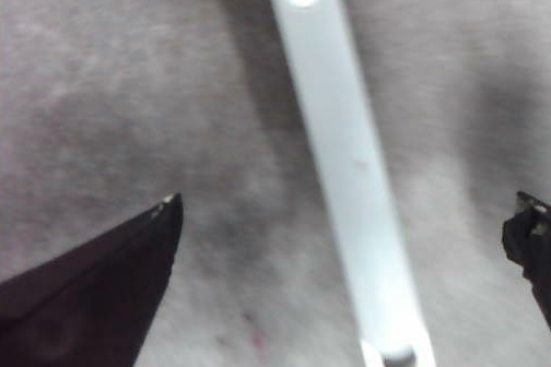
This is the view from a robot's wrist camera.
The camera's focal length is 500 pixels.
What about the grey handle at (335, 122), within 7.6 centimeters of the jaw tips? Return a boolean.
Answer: True
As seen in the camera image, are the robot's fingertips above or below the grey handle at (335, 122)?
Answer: Below
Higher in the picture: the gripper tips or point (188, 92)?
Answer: Point (188, 92)
